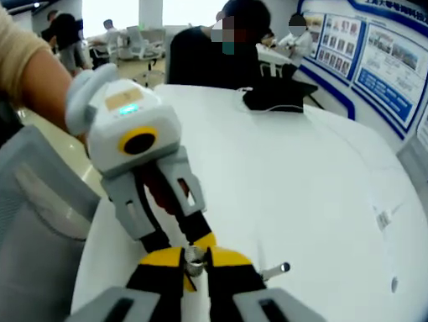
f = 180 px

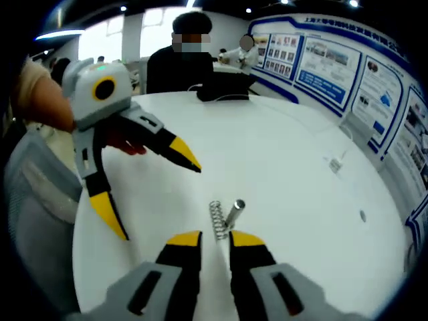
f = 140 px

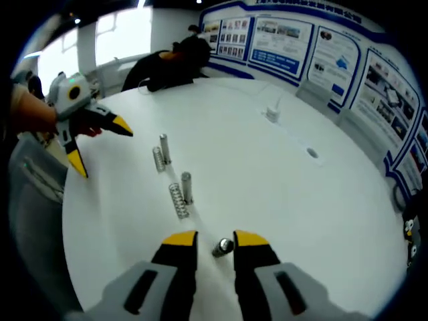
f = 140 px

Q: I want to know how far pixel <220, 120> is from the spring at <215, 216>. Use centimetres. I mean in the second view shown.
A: ~28 centimeters.
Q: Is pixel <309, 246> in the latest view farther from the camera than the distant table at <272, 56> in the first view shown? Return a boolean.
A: False
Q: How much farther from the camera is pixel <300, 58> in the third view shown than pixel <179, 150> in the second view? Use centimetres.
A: 119 centimeters.
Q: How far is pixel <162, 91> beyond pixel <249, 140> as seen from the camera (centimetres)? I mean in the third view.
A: ~18 centimeters.
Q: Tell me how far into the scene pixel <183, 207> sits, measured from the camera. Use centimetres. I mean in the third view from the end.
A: ~15 centimeters.
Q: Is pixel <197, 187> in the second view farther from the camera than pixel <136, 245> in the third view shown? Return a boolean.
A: True
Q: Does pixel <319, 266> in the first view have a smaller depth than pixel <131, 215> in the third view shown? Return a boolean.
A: False
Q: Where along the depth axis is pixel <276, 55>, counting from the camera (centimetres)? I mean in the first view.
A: ~177 centimeters.
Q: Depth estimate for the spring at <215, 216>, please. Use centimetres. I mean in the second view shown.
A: ~18 centimeters.
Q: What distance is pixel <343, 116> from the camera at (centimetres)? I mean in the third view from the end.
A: ~218 centimeters.
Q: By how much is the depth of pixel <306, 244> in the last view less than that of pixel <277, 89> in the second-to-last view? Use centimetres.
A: 246 centimeters.
